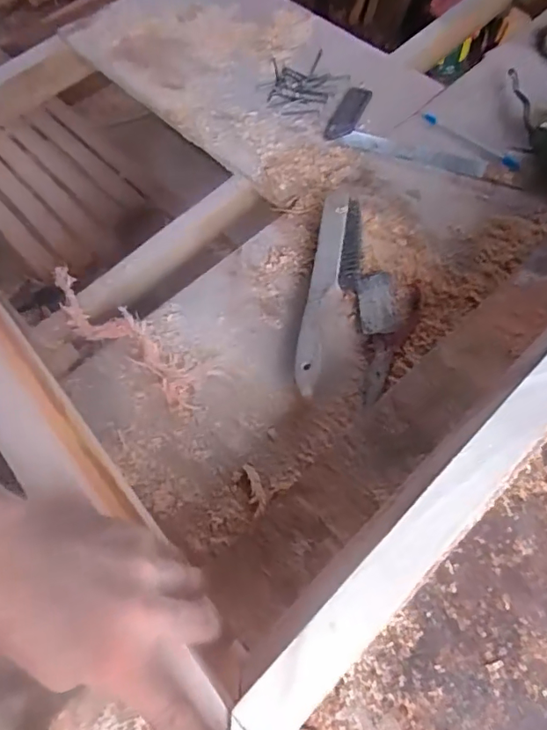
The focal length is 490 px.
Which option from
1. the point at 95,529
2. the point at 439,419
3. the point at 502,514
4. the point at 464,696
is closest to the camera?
the point at 95,529

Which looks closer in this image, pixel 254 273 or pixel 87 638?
pixel 87 638

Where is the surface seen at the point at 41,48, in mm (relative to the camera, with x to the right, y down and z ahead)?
(-360, -492, 767)

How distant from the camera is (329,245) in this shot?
519 millimetres

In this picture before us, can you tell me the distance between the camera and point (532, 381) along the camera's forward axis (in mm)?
332

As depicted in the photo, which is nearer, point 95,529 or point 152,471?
point 95,529

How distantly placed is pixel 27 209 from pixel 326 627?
1194mm

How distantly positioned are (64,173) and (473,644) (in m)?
1.41

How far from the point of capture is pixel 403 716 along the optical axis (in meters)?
1.01

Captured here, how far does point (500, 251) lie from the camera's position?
0.53 metres

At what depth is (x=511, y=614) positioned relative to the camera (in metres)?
1.08

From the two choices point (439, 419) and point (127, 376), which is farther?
point (127, 376)

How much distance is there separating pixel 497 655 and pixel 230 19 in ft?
4.28

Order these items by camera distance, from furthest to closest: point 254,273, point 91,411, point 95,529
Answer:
point 254,273 → point 91,411 → point 95,529

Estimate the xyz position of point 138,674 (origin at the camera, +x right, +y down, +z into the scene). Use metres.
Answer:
(-0.066, 0.152, 0.242)

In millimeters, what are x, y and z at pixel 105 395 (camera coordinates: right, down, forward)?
(-165, 30, 486)

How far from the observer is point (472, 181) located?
0.58m

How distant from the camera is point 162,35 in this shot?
2.468ft

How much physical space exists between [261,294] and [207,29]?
0.51 metres

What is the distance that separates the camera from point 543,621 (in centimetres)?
107.2

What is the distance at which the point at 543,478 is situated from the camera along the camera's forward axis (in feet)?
3.98

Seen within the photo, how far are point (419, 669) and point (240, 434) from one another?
891 mm

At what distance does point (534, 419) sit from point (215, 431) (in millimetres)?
266
